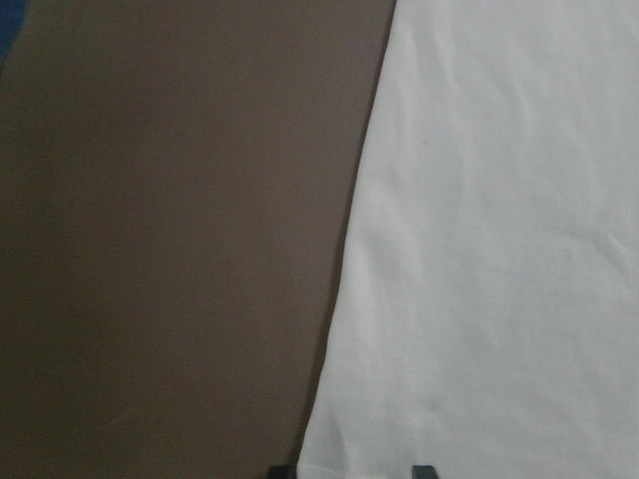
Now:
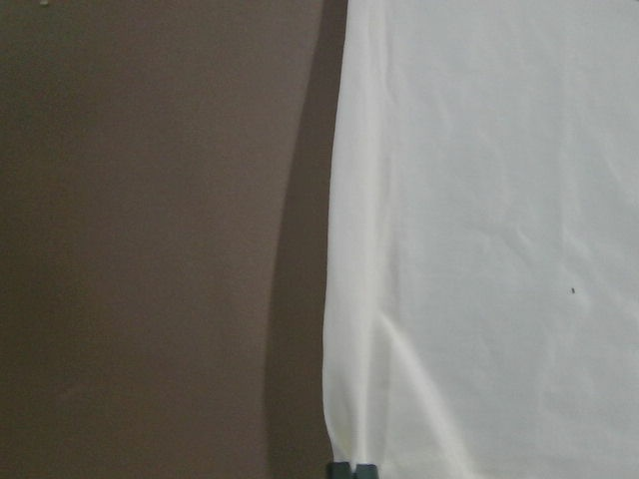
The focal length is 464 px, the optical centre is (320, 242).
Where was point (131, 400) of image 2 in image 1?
[185, 422]
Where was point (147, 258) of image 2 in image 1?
[202, 265]
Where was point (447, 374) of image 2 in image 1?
[534, 397]
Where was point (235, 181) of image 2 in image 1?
[296, 180]
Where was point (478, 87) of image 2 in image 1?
[561, 74]
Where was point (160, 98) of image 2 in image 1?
[215, 90]
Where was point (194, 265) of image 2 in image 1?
[252, 273]
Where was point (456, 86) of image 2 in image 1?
[537, 73]
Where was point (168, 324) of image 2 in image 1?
[225, 338]
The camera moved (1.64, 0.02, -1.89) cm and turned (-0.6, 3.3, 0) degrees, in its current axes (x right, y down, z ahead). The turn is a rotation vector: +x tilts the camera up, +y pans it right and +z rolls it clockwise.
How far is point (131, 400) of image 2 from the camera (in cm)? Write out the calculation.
In image 1: (185, 422)
Lens distortion: small
Without the rotation = (185, 422) rotated by (0.6, -3.3, 0) degrees = (156, 420)
Shift in x = 156 - 131 = 25 px
Pixels from centre = 156 - 320 = -164 px
Depth = (focal length × move right - pixels from centre × move ahead) / shift = (464 × 1.64 - (-164) × (-1.89)) / 25 = (760.96 - 309.96) / 25 = 451 / 25 = 18.0 cm
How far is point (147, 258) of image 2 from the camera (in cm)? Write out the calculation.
In image 1: (202, 265)
Lens distortion: small
Without the rotation = (202, 265) rotated by (0.6, -3.3, 0) degrees = (173, 260)
Shift in x = 173 - 147 = 26 px
Pixels from centre = 173 - 320 = -147 px
Depth = (focal length × move right - pixels from centre × move ahead) / shift = (464 × 1.64 - (-147) × (-1.89)) / 26 = (760.96 - 277.83) / 26 = 483.13 / 26 = 18.6 cm
